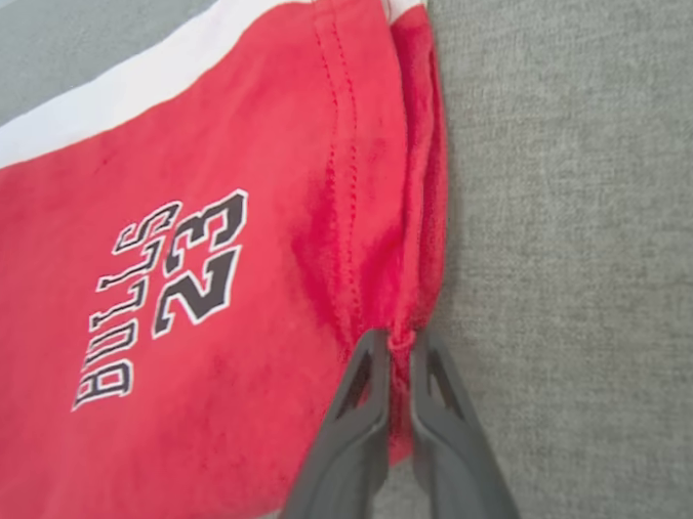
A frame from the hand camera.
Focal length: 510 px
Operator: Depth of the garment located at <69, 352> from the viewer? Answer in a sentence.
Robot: The distance between the camera and the garment located at <69, 352> comes out to 14.1cm.
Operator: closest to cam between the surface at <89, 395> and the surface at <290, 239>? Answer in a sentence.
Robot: Checking the surface at <89, 395> against the surface at <290, 239>, the one with less depth is the surface at <290, 239>.
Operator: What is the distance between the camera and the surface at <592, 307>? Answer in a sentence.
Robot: The z-distance from the camera to the surface at <592, 307> is 9.5cm.
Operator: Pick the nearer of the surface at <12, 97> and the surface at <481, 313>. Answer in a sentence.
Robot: Comparing the surface at <12, 97> and the surface at <481, 313>, the smaller distance from the camera belongs to the surface at <481, 313>.
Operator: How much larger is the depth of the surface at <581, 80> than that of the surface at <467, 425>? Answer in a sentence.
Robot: Compared with the surface at <467, 425>, the surface at <581, 80> is farther from the lens by 3.9cm.
